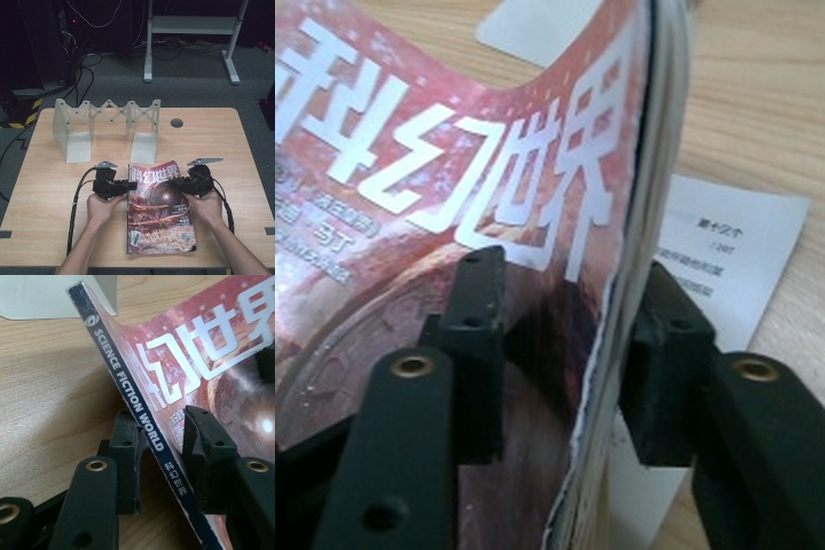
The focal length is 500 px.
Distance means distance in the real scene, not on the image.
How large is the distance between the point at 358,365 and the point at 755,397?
11.6 centimetres

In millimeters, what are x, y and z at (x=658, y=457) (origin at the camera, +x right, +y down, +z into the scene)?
(17, 29, 80)

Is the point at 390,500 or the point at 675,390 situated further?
the point at 675,390

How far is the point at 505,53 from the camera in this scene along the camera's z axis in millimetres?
214

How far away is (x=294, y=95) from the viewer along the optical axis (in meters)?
0.157

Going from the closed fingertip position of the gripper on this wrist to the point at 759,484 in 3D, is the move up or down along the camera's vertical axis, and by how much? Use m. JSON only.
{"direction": "down", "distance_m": 0.017}

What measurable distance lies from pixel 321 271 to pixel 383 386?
0.111m

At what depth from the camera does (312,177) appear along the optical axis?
0.529 feet

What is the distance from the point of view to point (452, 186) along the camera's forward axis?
15.9 cm

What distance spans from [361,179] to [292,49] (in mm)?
47

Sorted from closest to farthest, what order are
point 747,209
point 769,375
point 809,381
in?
point 769,375, point 809,381, point 747,209

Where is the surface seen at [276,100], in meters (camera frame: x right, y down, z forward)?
(-0.089, -0.057, 0.155)

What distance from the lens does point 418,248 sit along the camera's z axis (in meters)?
0.157

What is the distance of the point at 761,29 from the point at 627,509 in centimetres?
16.7

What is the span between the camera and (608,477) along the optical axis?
127 mm

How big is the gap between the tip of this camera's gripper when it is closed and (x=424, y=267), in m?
0.057

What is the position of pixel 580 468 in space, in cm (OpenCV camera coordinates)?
(0.5, 3.1, 8.1)

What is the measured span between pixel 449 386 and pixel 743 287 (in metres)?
0.102

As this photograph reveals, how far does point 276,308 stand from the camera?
16.1 centimetres

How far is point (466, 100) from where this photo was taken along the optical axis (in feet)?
0.548

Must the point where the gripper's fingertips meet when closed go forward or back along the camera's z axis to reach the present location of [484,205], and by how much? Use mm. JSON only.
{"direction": "forward", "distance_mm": 35}

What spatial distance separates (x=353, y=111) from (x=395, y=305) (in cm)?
6.7

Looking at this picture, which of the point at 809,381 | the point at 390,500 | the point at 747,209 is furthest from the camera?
the point at 747,209

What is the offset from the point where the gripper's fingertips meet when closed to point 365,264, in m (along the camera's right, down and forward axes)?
(-0.062, -0.010, 0.047)

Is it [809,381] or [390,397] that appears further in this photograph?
[809,381]

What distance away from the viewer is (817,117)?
0.160m

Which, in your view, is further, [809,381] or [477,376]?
[809,381]
